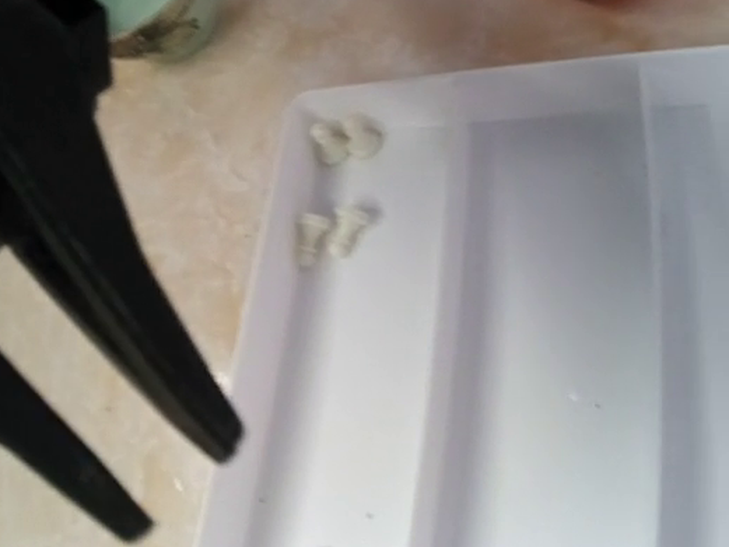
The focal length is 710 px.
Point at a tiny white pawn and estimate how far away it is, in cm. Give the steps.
Pixel: (363, 136)
Edge pixels: (358, 115), (369, 157)
Apparent size = √((369 - 358)² + (157 - 115)²) = 43 px
Actual size ≈ 2.1 cm
Depth = focal length × actual size / apparent size = 710 × 2.1 / 43 = 34.7 cm
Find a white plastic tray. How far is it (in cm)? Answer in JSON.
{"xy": [497, 384], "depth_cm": 27.1}
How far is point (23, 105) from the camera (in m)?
0.109
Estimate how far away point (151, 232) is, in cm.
39.5
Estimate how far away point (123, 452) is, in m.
0.336
